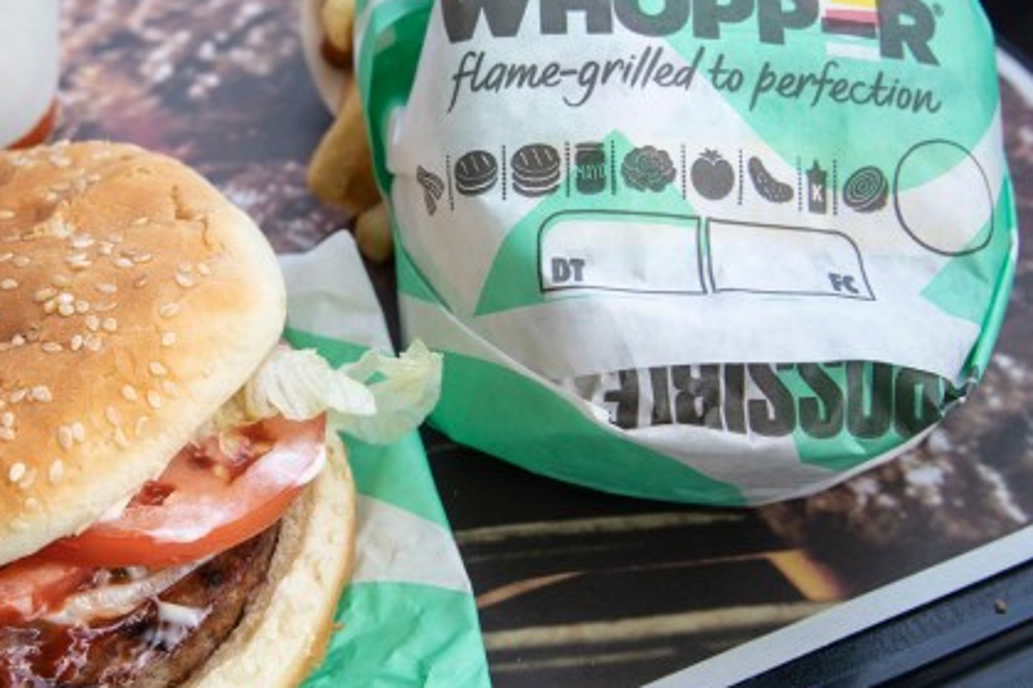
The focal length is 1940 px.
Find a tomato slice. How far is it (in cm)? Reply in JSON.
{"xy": [205, 499], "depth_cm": 30.6}
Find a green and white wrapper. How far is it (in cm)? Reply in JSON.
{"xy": [684, 168], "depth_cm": 32.7}
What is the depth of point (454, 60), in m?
0.338
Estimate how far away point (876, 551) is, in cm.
33.8
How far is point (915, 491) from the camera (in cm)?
34.8
